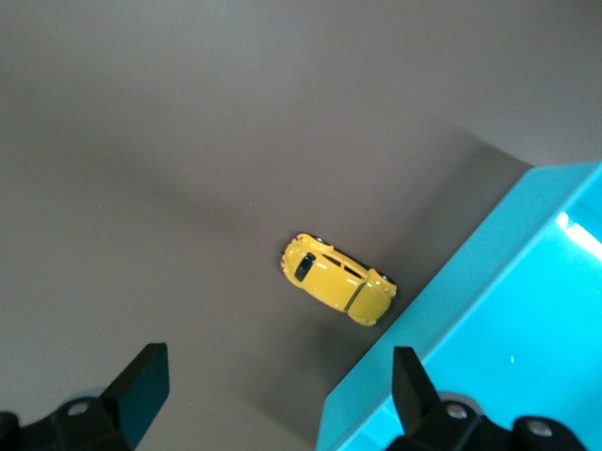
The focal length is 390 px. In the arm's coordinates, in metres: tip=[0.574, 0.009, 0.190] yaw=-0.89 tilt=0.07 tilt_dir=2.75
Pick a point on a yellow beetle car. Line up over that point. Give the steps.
Yellow beetle car: pixel (313, 265)
Where the gripper would land: (306, 256)
Error right in the image ≈ 0.006 m
Error up in the image ≈ -0.006 m
Image right, in the arm's axes = (cos(yaw), sin(yaw)) = (cos(-0.89), sin(-0.89)) = (0.629, -0.777)
Image up, in the arm's axes = (-sin(yaw), cos(yaw)) = (0.777, 0.629)
Move = error right × image right + error up × image up = 0.006 × (0.629, -0.777) + (-0.006) × (0.777, 0.629) = (-0.001, -0.008) m
Target = tip + move = (0.574, 0.009) + (-0.001, -0.008) = (0.573, 0.001) m
Distance to move = √((-0.001)² + (-0.008)²) = 0.008 m
Already lined up (within 0.02 m)? 0.008 < 0.02, so yes
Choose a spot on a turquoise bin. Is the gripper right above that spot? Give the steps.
Turquoise bin: pixel (515, 329)
Where the gripper would land: (306, 256)
Error right in the image ≈ 0.192 m
Error up in the image ≈ -0.077 m
Image right, in the arm's axes = (cos(yaw), sin(yaw)) = (cos(-0.89), sin(-0.89)) = (0.629, -0.777)
Image up, in the arm's axes = (-sin(yaw), cos(yaw)) = (0.777, 0.629)
Move = error right × image right + error up × image up = 0.192 × (0.629, -0.777) + (-0.077) × (0.777, 0.629) = (0.061, -0.198) m
Target = tip + move = (0.574, 0.009) + (0.061, -0.198) = (0.635, -0.189) m
Distance to move = √(0.061² + (-0.198)²) = 0.207 m
Lined up (within 0.02 m)? 0.207 ≥ 0.02, so no
